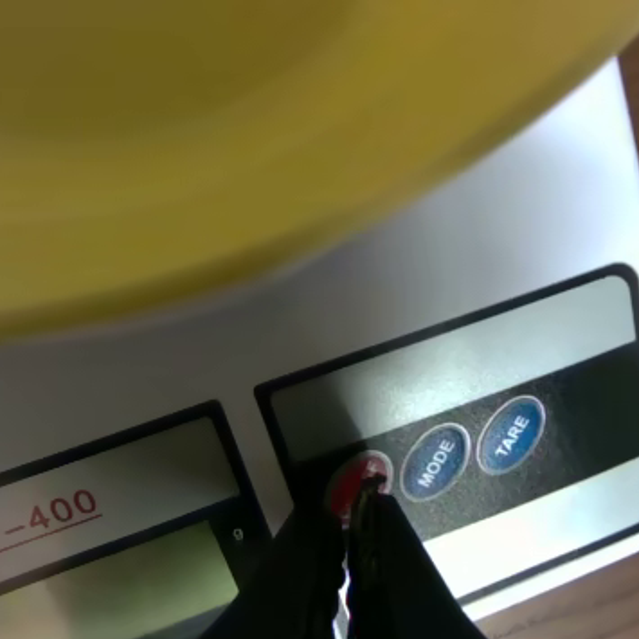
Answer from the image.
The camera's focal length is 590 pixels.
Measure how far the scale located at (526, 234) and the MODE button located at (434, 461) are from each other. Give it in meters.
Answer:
0.041 meters
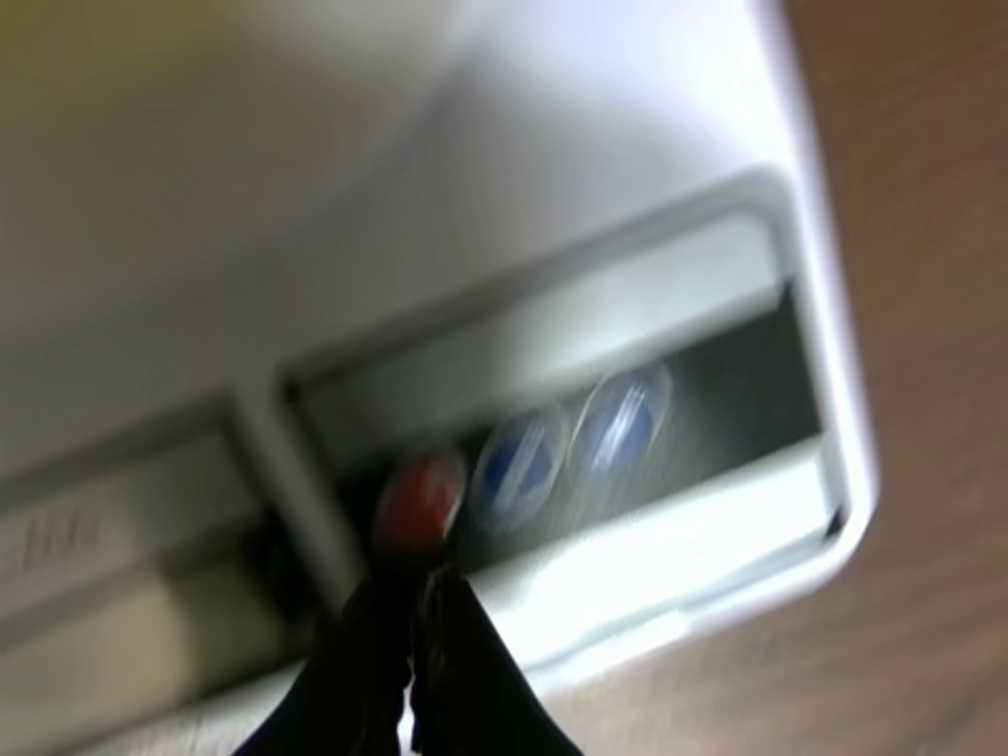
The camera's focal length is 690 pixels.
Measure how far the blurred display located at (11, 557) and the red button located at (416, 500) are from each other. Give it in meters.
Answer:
0.053 meters
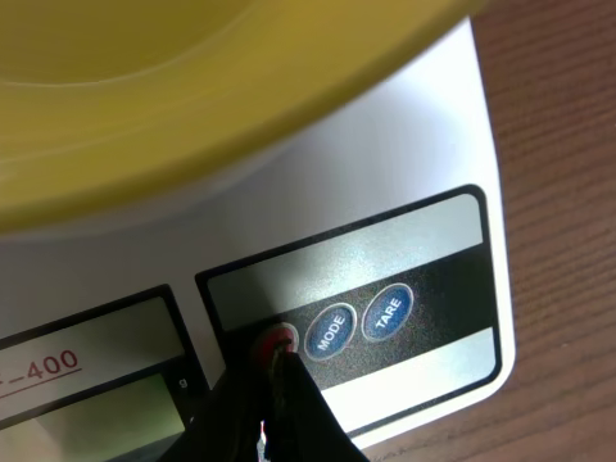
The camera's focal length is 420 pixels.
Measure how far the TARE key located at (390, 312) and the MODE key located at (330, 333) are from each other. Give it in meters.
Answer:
0.015 meters
